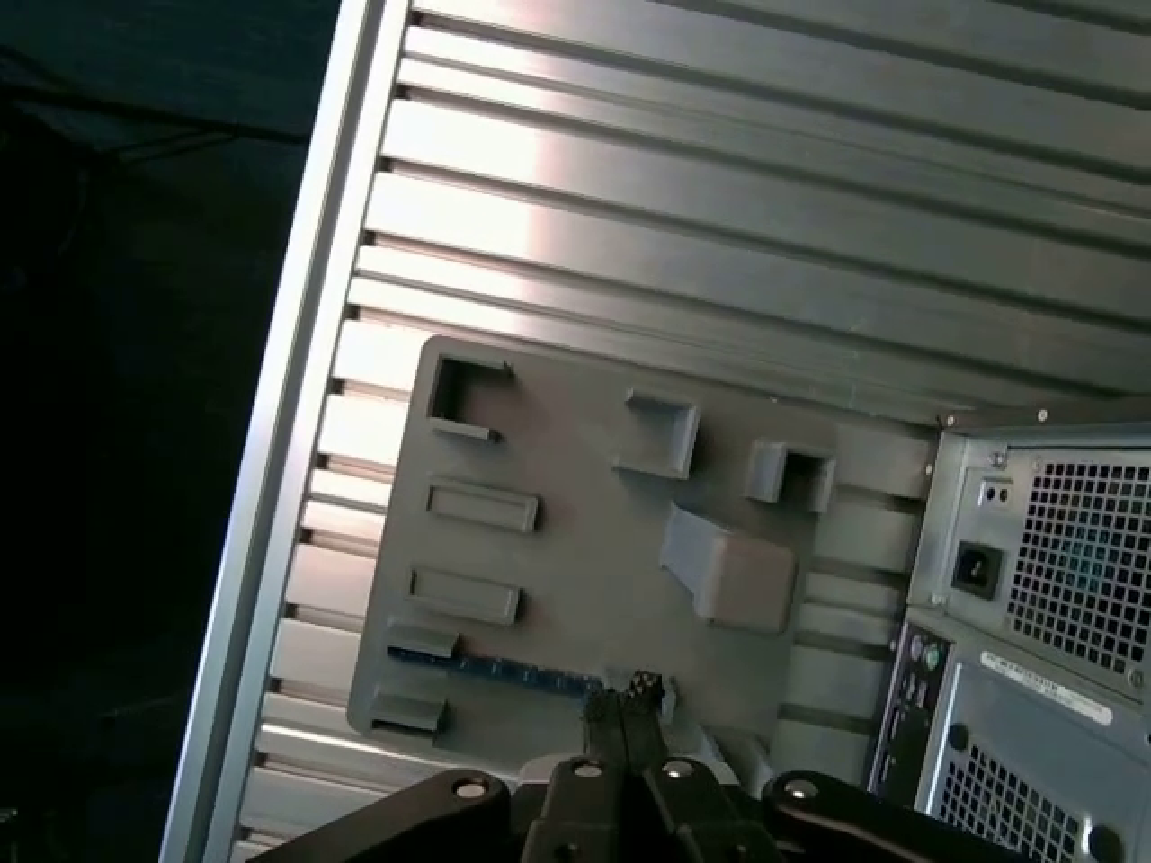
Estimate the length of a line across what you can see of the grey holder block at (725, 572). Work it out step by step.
Real span: about 2.9 cm
Edge pixels: (708, 619), (740, 535)
Apparent span = sqrt((740 - 708)^2 + (619 - 535)^2) = 90 px
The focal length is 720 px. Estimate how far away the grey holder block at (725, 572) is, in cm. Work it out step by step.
Distance = focal length * real span / apparent span = 720 * 2.9 / 90 = 23.2 cm
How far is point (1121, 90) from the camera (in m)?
0.377
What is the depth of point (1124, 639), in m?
0.242
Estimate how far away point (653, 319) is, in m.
0.373
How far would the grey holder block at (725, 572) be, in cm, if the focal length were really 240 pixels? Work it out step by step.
Distance = focal length * real span / apparent span = 240 * 2.9 / 90 = 7.7 cm
